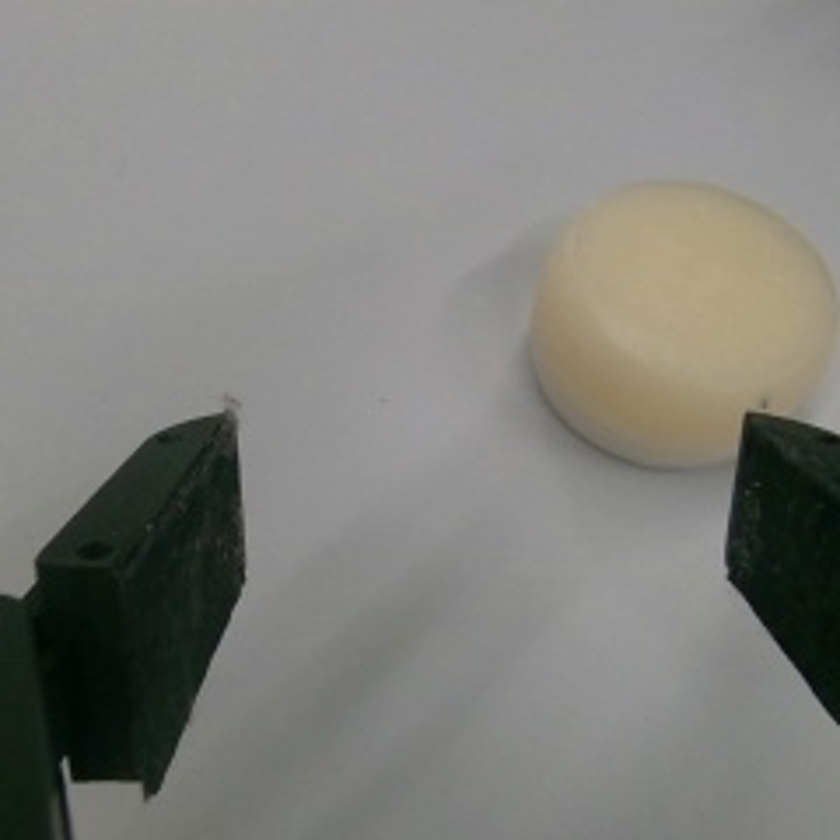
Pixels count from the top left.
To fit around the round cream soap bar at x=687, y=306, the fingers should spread 61 mm.
